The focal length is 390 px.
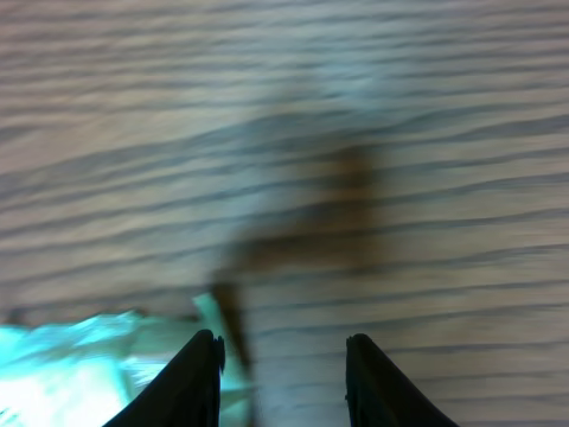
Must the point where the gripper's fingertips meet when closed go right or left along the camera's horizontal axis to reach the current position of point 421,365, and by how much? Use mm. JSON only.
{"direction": "right", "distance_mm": 42}

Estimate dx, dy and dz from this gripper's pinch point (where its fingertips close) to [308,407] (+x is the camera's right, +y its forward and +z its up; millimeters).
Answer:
(6, 32, -30)

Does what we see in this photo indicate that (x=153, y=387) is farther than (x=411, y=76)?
No

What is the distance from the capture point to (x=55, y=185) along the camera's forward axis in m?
0.12

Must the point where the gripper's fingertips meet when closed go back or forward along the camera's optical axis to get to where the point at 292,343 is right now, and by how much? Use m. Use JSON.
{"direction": "forward", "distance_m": 0.028}

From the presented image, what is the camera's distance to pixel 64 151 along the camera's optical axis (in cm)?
11.8

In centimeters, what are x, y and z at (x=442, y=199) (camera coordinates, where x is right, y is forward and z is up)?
(4.7, 11.3, 0.4)

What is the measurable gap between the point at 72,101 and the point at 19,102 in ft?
0.06

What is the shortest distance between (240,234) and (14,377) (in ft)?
0.27

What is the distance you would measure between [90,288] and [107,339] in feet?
0.06

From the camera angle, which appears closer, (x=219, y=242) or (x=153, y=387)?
(x=153, y=387)

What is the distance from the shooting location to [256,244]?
0.390ft

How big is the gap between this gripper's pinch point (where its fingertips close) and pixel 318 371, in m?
0.04

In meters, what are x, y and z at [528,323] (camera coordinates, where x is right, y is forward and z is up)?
(0.076, 0.117, -0.034)

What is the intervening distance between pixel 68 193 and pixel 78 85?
1.29 inches

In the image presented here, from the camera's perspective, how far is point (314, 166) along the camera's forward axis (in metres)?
0.11

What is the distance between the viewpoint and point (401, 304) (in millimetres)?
119

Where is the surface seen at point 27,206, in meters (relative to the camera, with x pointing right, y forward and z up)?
(-0.081, 0.122, 0.002)

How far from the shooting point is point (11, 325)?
129mm

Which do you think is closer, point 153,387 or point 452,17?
point 153,387

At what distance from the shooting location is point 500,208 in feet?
0.37

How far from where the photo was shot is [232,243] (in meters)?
0.12

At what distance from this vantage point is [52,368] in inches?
4.68

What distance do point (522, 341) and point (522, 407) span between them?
0.91 inches

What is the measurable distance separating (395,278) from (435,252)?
14mm
